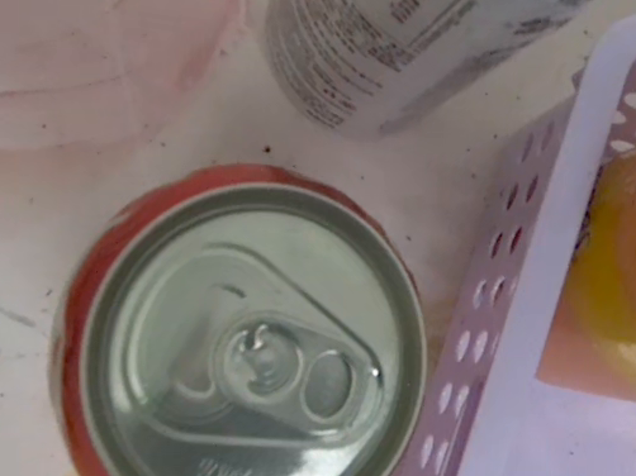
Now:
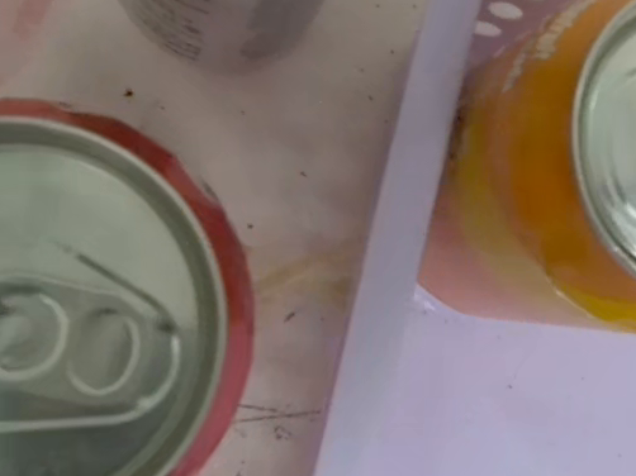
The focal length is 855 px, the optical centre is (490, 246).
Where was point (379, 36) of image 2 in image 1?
[486, 121]
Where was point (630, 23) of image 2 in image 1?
out of view
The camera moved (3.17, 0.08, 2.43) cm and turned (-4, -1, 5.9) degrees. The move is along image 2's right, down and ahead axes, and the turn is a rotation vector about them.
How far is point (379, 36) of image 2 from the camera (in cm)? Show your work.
Same point in image 1: (486, 121)
Lens distortion: small, but non-square pixels can throw off triangulation
Depth ≈ 25.5 cm
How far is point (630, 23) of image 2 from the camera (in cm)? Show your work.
Same point in image 1: out of view, so can't triangulate
Depth ≈ 15.3 cm
